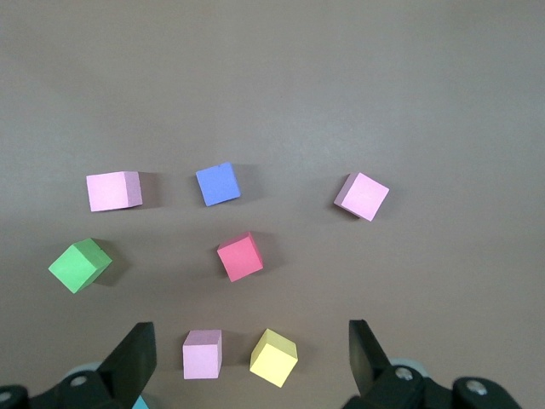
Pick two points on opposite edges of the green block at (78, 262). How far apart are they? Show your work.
True size ≈ 6.7 cm
Opposite edges: (66, 250), (95, 279)
Apparent size = √((95 - 66)² + (279 - 250)²) = 41 px
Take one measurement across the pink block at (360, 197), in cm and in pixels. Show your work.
True size ≈ 6.3 cm
Opposite edges: (352, 212), (371, 179)
Apparent size = √((371 - 352)² + (212 - 179)²) = 38 px
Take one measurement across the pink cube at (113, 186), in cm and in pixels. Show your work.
True size ≈ 5.8 cm
Opposite edges: (112, 173), (116, 208)
Apparent size = √((116 - 112)² + (208 - 173)²) = 35 px
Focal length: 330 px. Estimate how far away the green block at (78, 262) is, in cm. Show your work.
Distance = focal length · true size / apparent size = 330 · 6.7 / 41 = 53.9 cm
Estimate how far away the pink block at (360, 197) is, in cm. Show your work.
Distance = focal length · true size / apparent size = 330 · 6.3 / 38 = 54.7 cm
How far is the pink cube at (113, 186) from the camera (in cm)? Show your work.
Distance = focal length · true size / apparent size = 330 · 5.8 / 35 = 54.7 cm
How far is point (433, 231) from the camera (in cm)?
61.4
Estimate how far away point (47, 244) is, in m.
0.60
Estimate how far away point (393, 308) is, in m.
0.62
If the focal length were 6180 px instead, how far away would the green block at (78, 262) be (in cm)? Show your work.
Distance = focal length · true size / apparent size = 6180 · 6.7 / 41 = 1009.9 cm
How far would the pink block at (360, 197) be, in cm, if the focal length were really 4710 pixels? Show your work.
Distance = focal length · true size / apparent size = 4710 · 6.3 / 38 = 780.9 cm
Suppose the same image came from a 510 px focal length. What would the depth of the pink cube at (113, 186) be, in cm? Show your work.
Distance = focal length · true size / apparent size = 510 · 5.8 / 35 = 84.5 cm
